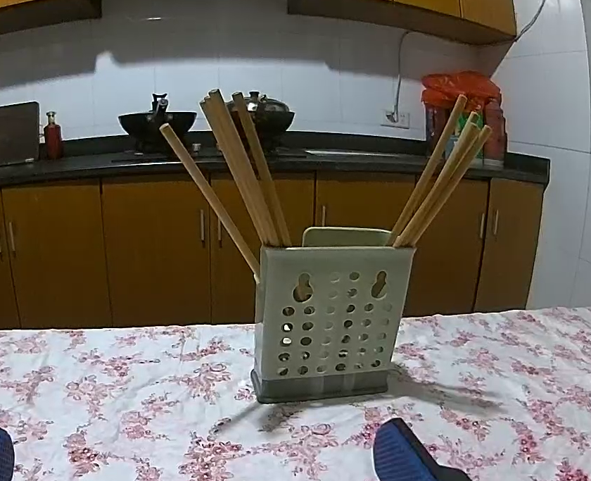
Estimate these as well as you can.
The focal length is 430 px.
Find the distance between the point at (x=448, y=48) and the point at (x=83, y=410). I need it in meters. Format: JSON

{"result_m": 2.483}

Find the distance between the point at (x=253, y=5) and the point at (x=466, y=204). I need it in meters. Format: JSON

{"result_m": 1.325}

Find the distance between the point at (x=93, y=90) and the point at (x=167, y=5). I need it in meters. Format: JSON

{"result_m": 0.545}

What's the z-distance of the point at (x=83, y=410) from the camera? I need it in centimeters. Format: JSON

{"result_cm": 32.0}

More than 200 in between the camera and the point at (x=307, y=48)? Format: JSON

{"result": false}

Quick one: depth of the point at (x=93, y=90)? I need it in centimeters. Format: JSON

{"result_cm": 180.1}

